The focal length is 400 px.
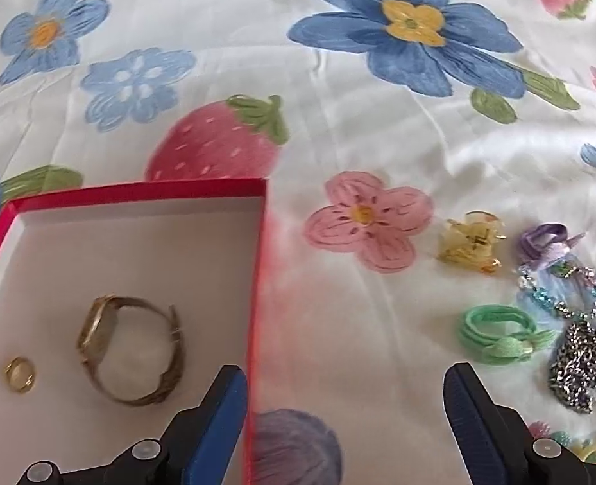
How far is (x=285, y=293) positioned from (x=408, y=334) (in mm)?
72

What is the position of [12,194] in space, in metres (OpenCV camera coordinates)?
(-0.245, -0.044, 0.272)

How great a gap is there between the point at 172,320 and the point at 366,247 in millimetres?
121

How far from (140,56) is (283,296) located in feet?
0.94

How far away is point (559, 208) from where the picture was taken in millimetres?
254

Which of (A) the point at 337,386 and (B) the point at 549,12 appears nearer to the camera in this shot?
(A) the point at 337,386

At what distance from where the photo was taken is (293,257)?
0.774ft

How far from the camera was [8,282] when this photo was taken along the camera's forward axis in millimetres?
231

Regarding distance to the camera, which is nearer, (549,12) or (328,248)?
(328,248)

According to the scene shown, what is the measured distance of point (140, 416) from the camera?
17.7 cm

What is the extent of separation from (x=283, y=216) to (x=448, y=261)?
4.23 inches

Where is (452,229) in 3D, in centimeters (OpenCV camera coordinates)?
(9.6, -0.9, 23.5)

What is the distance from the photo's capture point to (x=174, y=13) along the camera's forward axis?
37.0cm

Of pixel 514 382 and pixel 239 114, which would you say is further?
pixel 239 114

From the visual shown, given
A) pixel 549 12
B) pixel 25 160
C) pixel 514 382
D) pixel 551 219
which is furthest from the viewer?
pixel 549 12

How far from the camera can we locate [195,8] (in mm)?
375

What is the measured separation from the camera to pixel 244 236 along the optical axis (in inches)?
9.51

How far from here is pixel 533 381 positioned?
0.600 ft

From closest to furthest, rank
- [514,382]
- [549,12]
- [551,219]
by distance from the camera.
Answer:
[514,382]
[551,219]
[549,12]

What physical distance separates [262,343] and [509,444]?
0.15 metres

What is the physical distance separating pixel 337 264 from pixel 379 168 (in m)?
0.09

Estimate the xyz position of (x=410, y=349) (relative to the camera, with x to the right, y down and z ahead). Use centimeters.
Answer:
(5.9, 5.6, 19.8)

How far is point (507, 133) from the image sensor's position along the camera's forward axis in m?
0.30
